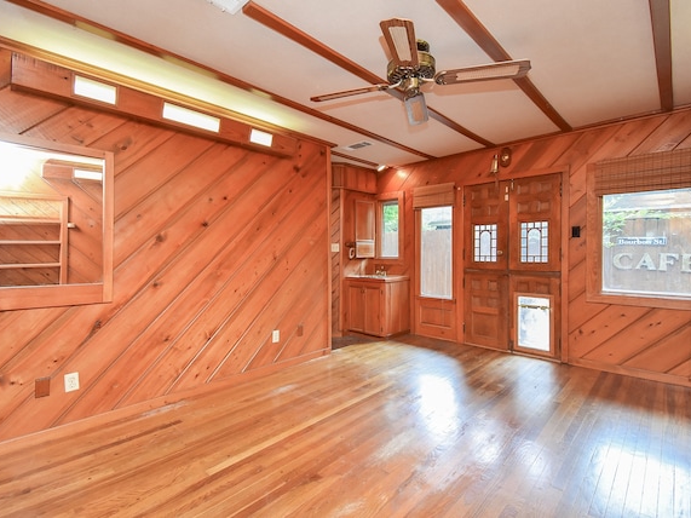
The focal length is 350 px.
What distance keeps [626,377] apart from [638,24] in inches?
128

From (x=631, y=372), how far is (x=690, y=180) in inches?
77.9

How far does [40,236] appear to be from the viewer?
2.63 metres

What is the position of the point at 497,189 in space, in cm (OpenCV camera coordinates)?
(202, -92, 459)

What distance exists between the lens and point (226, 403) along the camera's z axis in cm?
303

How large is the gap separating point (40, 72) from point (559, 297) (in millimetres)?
5176

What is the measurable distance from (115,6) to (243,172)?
5.56 ft

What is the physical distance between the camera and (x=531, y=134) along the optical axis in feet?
13.5

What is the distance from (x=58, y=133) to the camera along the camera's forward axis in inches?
98.9

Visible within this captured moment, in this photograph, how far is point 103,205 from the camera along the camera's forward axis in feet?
8.90

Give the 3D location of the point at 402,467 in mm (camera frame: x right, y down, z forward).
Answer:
(347, 1265, 2111)

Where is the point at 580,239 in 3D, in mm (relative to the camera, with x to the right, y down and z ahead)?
(2678, -229, 3940)

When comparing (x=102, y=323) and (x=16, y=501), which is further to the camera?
(x=102, y=323)

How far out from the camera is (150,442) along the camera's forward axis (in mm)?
2415

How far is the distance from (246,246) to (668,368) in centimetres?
439

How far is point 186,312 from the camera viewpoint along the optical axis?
3179mm

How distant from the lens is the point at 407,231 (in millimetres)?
5573

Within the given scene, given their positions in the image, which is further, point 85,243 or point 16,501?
point 85,243

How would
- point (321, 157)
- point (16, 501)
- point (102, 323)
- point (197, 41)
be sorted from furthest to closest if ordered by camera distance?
point (321, 157) > point (102, 323) > point (197, 41) > point (16, 501)

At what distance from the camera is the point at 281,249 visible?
393 cm

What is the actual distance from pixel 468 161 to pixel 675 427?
11.7 feet

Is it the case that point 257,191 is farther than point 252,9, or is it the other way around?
point 257,191

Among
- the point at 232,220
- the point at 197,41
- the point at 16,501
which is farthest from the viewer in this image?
the point at 232,220
